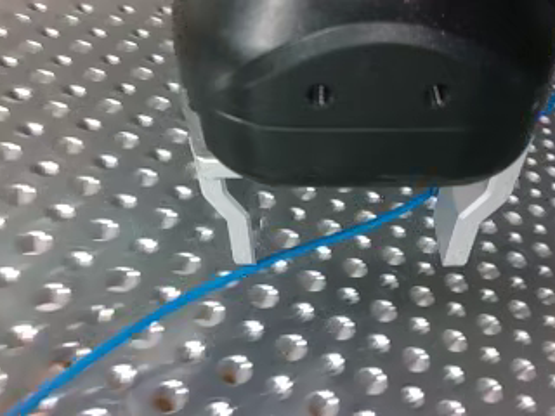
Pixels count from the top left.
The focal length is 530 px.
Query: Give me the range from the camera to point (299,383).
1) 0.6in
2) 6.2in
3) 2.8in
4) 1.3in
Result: 2
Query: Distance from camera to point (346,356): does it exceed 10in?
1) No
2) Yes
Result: 1
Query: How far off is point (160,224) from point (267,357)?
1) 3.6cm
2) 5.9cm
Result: 2
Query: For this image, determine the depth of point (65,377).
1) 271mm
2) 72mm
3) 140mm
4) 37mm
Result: 3
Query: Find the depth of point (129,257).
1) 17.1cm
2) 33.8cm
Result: 1
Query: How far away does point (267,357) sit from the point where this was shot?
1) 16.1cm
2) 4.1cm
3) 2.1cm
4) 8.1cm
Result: 1
